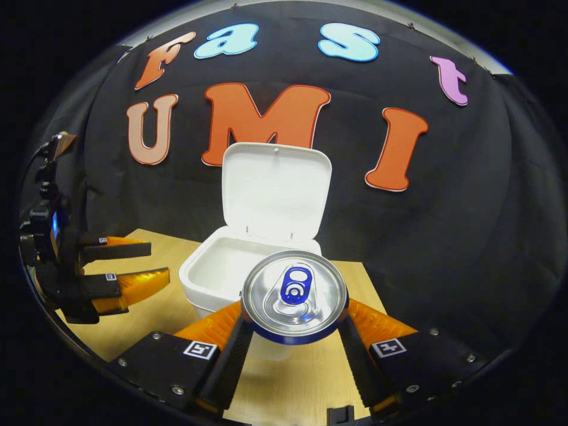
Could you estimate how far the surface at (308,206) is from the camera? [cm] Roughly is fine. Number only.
33

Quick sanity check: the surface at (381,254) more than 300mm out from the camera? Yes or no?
yes

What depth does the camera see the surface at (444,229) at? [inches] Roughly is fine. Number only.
19

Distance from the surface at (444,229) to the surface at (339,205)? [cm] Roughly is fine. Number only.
42

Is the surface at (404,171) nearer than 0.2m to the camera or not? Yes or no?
no

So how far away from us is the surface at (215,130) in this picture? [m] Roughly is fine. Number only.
0.40

